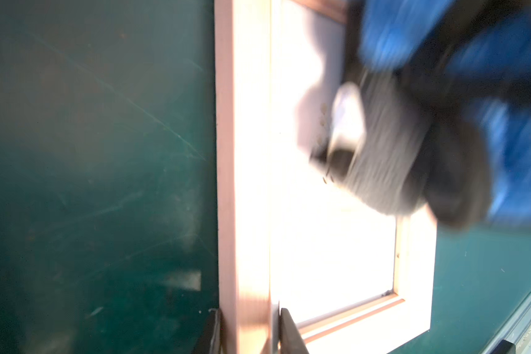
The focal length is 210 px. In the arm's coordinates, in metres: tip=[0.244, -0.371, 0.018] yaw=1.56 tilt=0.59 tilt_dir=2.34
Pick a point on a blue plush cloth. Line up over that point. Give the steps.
Blue plush cloth: pixel (494, 56)
Spot straight below the gripper: (250, 303)
Gap right in the image ≈ 0.054 m
Gap up in the image ≈ 0.089 m
Image right, in the arm's axes = (cos(yaw), sin(yaw)) = (cos(1.56), sin(1.56)) = (0.011, 1.000)
Image up, in the arm's axes = (-sin(yaw), cos(yaw)) = (-1.000, 0.011)
Move = gap right × image right + gap up × image up = 0.054 × (0.011, 1.000) + 0.089 × (-1.000, 0.011) = (-0.088, 0.055) m
Goal = tip + move = (0.244, -0.371) + (-0.088, 0.055) = (0.156, -0.316) m
Distance to move = √((-0.088)² + 0.055²) = 0.104 m
Lined up before the move (within 0.02 m)? 0.104 ≥ 0.02, so no
